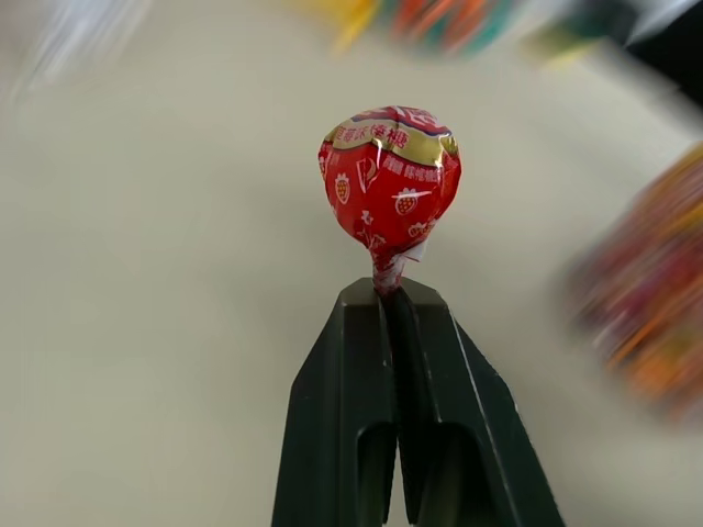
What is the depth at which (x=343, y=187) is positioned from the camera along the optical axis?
80mm

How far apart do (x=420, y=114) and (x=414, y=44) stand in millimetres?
332

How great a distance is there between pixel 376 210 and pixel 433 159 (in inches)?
0.53

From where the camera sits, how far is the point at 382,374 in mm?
63

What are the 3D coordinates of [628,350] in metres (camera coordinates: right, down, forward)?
(0.161, 0.050, 0.249)

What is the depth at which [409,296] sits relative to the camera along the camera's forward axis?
0.08 meters

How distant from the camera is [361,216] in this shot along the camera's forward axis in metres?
0.08

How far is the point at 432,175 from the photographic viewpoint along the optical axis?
0.250 feet

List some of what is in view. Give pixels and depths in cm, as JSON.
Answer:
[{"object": "red lollipop", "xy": [389, 179], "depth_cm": 7.6}]

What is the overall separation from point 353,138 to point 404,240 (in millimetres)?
21

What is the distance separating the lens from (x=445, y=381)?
0.06 metres

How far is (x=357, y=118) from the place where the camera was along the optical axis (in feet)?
0.27

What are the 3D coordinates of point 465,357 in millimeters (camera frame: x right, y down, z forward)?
(18, 15, 68)

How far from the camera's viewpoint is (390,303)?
8.5 centimetres
